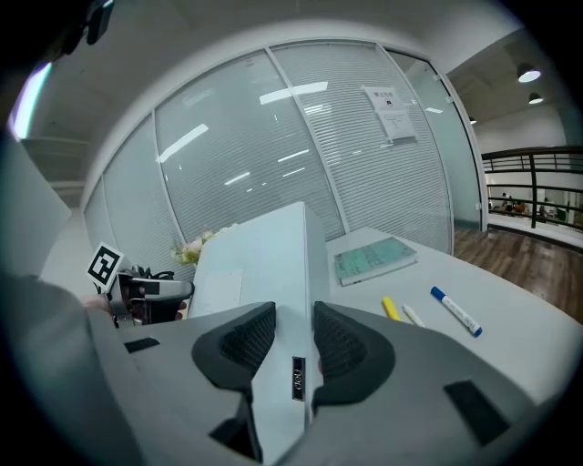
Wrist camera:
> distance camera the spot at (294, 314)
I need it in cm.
Around 11.2 centimeters
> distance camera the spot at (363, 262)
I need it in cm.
Around 42.4 centimeters
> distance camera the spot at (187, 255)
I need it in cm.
Around 36.7 centimeters
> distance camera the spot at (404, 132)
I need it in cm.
Around 74.4 centimeters
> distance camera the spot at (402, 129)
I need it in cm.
Around 73.9 centimeters
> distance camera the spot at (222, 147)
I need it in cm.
Around 76.5 centimeters
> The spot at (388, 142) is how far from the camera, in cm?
Around 77.4 centimeters
